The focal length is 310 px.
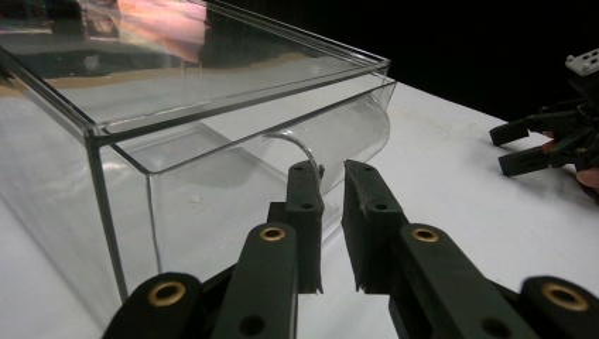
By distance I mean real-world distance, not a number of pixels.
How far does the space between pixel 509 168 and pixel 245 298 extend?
14.24 inches

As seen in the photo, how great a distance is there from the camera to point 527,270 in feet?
0.72

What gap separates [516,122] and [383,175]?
226 millimetres

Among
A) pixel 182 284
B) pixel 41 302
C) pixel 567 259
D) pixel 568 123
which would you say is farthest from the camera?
pixel 568 123

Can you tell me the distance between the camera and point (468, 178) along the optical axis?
0.32m

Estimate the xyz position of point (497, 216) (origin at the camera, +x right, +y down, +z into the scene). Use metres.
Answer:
(0.174, 0.041, 0.268)

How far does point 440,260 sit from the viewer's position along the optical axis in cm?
6.2

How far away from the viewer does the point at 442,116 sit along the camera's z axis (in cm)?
46.0

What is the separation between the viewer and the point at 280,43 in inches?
8.07

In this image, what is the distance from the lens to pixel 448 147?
37.0 centimetres

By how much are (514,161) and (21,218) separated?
0.41 meters

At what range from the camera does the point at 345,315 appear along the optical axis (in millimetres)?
163

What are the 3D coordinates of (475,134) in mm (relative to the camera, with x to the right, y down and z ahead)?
(244, -48, 423)

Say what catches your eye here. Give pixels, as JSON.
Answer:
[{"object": "curved handle", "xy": [332, 141]}]

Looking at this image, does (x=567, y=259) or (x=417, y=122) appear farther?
(x=417, y=122)

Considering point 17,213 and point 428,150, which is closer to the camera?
point 17,213

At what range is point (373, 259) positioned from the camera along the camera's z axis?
0.08m

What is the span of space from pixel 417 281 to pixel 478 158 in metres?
0.36
